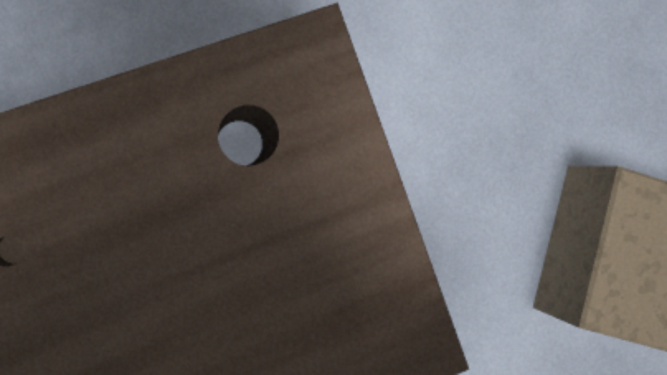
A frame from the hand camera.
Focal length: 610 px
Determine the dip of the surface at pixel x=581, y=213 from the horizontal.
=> 90°.
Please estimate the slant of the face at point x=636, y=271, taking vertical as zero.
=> 90°.
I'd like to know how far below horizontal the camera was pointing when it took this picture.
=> 79°.
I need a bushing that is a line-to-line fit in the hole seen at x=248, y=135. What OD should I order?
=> 1.1 cm.
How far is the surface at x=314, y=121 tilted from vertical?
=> 90°.
